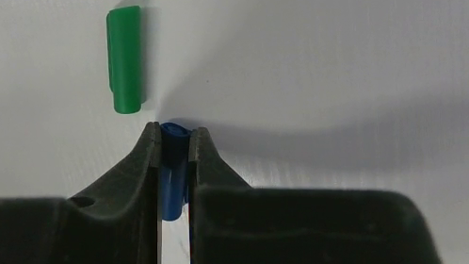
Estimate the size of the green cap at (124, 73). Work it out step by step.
Physical span ≈ 4.1 cm
Edges: (123, 8), (125, 113)
Span in the image = sqrt((125 - 123)^2 + (113 - 8)^2) = 105 px
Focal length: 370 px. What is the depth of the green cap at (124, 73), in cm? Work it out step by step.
Depth = focal length * physical span / span in the image = 370 * 4.1 / 105 = 14.4 cm
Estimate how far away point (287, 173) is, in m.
0.147
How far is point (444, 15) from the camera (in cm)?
12.0
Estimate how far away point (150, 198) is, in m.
0.092
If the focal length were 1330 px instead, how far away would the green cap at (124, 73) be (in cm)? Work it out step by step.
Depth = focal length * physical span / span in the image = 1330 * 4.1 / 105 = 51.9 cm
